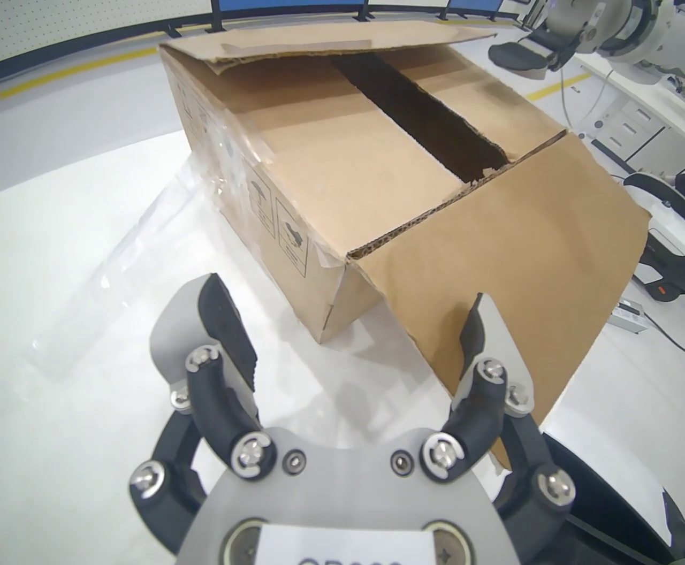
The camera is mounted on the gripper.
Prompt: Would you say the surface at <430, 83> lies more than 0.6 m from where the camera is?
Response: no

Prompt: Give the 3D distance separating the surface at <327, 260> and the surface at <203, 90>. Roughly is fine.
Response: approximately 0.15 m

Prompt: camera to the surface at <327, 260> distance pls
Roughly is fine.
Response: approximately 0.13 m

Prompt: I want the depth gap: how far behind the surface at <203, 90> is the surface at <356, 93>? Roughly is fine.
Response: approximately 0.03 m

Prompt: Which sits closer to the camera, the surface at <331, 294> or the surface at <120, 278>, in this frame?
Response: the surface at <331, 294>

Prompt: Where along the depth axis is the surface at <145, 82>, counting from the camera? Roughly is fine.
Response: approximately 1.32 m

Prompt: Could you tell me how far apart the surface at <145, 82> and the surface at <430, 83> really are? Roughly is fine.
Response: approximately 1.88 m

